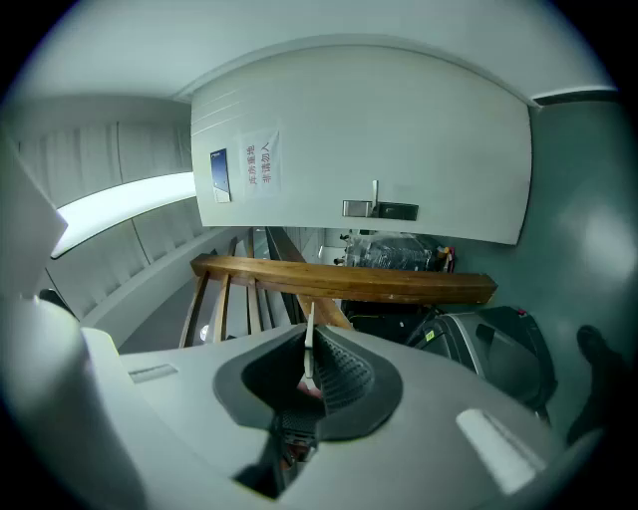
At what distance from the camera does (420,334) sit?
691mm

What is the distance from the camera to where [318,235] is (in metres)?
4.572

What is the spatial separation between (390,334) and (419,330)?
1.583 ft

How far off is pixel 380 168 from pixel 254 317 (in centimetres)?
90.8

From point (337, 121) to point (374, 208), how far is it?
40.7 cm

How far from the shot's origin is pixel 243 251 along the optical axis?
72.19 inches

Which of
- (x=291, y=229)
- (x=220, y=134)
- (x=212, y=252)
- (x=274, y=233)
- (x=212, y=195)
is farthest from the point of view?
(x=291, y=229)

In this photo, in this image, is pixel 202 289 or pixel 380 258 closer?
pixel 202 289

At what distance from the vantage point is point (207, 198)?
2.463ft

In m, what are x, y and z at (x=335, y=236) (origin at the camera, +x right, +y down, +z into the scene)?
(0.485, -0.501, 4.519)

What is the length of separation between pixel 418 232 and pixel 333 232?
389.2 centimetres

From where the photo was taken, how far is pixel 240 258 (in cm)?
108.9

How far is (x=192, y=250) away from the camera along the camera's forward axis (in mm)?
1095

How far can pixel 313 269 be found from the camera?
0.958 meters

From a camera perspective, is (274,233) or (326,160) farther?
(274,233)

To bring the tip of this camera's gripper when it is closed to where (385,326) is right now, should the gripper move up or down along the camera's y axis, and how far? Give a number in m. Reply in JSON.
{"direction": "down", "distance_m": 0.613}

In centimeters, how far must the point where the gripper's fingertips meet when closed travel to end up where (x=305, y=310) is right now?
80.3

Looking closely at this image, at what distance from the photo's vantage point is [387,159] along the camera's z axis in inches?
21.36

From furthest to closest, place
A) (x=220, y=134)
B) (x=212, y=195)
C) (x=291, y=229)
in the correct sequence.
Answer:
(x=291, y=229) > (x=212, y=195) > (x=220, y=134)

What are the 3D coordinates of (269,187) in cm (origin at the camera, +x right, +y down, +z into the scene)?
(-24.1, -31.6, 67.5)

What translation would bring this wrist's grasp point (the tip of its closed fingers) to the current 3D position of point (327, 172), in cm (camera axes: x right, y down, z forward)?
(4.2, -40.3, 50.3)

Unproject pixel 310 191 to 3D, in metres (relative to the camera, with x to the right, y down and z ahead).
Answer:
(-0.041, -0.280, 0.656)

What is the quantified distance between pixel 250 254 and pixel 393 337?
146.0 centimetres

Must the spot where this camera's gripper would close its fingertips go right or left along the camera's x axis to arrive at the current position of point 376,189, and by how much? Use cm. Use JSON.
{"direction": "right", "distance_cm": 23.0}

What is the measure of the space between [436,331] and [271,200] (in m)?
1.010

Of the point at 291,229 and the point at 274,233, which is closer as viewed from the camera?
the point at 274,233

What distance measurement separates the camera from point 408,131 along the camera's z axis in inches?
18.65
